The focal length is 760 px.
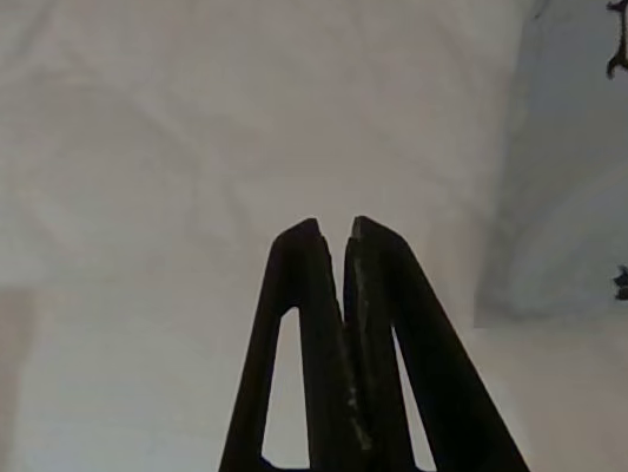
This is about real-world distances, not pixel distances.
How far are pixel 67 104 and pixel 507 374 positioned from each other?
1.144 ft

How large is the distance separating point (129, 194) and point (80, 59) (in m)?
0.12

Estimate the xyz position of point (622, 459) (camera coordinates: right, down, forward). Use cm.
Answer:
(17.3, 12.6, 42.6)

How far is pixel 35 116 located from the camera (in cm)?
53.5

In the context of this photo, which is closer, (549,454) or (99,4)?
(549,454)

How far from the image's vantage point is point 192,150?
0.52m

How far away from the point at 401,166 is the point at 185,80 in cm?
16.6

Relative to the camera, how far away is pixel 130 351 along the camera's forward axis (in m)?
0.46

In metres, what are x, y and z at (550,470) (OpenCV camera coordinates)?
(0.133, 0.132, 0.425)

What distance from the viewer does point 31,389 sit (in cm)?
45.4

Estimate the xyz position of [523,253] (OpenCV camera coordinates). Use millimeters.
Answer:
(113, 10, 417)

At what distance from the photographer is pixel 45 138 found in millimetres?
526

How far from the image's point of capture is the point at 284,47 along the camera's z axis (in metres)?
0.55

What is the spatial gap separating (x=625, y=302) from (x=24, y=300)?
14.03 inches

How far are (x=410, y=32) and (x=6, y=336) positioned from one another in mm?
343

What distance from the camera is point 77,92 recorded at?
54.3 centimetres

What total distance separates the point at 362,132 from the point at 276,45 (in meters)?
0.10

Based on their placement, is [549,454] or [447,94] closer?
[549,454]

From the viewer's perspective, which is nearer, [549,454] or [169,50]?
[549,454]

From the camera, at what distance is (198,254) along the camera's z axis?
48.3cm

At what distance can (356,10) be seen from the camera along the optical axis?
56.1 centimetres
